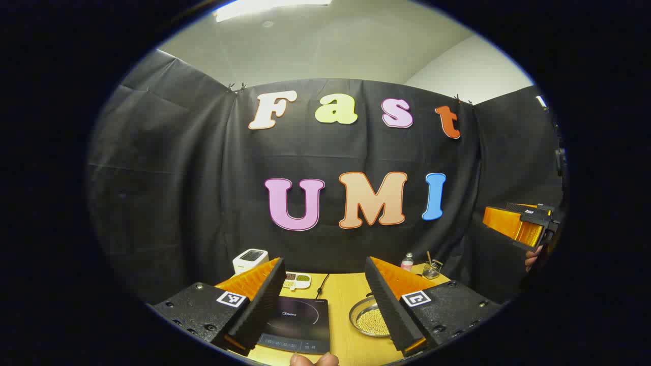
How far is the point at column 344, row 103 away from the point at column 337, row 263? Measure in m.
1.012
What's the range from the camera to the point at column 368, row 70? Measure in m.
1.115
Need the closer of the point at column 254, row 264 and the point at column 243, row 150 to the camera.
point at column 254, row 264
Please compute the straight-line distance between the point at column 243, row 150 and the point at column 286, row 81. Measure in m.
0.614
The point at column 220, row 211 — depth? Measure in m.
0.773
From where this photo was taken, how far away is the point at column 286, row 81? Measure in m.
0.871
